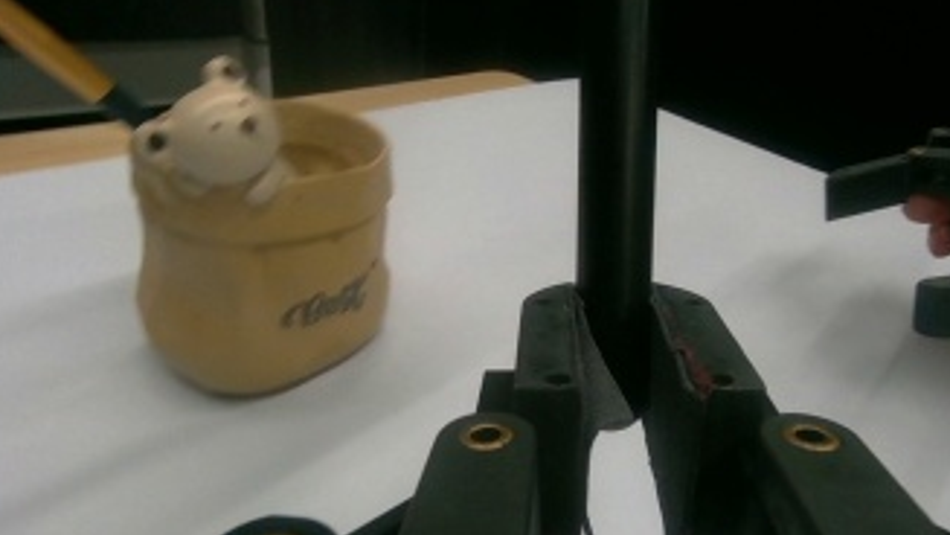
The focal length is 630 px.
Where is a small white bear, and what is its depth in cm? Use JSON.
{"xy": [213, 141], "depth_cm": 15.7}
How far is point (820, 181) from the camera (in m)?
0.510
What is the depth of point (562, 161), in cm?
44.5
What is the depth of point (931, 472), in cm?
24.5
